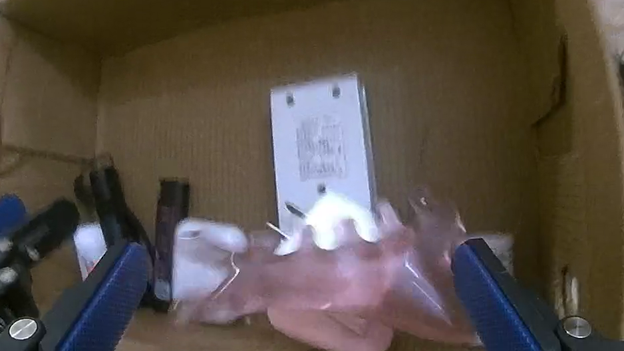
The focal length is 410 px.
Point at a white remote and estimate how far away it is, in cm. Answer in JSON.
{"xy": [321, 140], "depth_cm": 18.7}
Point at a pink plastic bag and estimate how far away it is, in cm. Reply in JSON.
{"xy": [333, 283], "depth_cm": 14.5}
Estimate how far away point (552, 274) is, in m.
0.137
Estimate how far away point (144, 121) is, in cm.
25.4
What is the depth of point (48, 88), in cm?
23.0
